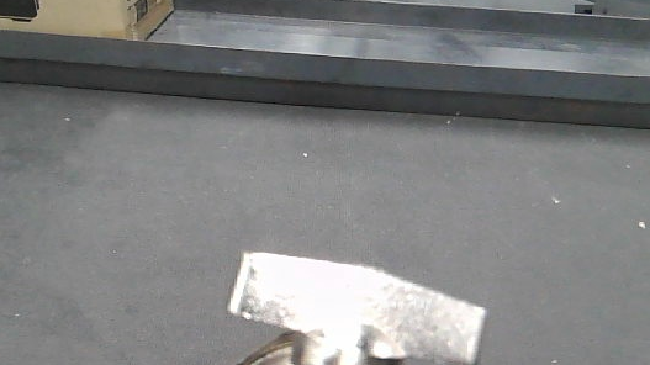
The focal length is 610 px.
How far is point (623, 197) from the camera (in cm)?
76.2
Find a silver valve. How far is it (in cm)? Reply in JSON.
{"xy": [359, 318], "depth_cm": 10.2}
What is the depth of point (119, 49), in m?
0.844
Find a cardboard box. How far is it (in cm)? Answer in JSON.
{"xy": [90, 4], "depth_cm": 82.9}
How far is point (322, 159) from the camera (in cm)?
79.1
